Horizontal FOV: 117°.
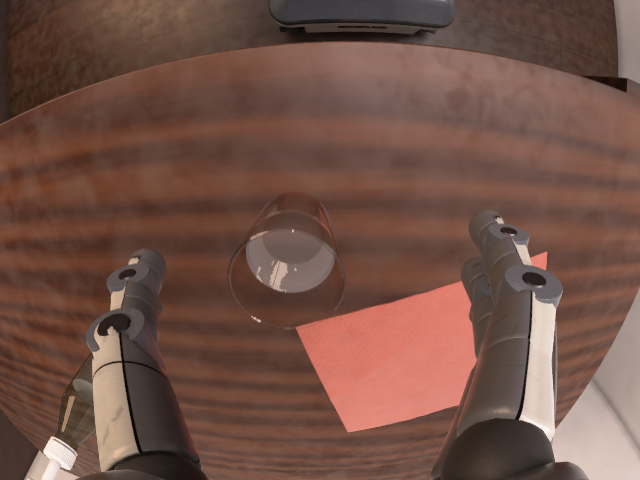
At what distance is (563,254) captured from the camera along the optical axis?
29.7cm

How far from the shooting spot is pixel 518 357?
0.152 feet

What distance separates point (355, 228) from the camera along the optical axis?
0.279 metres

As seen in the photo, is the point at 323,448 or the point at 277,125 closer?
the point at 277,125

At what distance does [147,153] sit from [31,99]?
128.5cm

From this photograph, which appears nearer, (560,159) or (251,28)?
(560,159)

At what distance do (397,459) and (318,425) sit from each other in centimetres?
21.2

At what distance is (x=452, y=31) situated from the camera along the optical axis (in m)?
0.795

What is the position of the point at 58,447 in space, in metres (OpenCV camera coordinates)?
(-0.242, 0.192, 0.171)

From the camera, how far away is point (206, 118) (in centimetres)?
23.5

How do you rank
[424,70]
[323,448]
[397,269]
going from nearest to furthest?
[424,70]
[397,269]
[323,448]

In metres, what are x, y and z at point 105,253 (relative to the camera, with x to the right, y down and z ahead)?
(-0.234, 0.015, 0.286)

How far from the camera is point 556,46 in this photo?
30.64 inches

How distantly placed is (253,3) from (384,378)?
102.6 cm

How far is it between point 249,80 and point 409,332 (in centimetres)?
30.0

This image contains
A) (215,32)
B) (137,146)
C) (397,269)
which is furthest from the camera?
(215,32)

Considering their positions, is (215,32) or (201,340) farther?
(215,32)

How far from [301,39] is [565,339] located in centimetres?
98.7

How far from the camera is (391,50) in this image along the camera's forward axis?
214mm

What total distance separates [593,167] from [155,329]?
0.410m

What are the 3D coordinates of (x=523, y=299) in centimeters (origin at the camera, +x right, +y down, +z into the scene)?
(4.7, 1.4, 6.1)

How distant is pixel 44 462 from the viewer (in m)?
0.740

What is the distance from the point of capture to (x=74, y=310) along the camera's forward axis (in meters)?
0.321
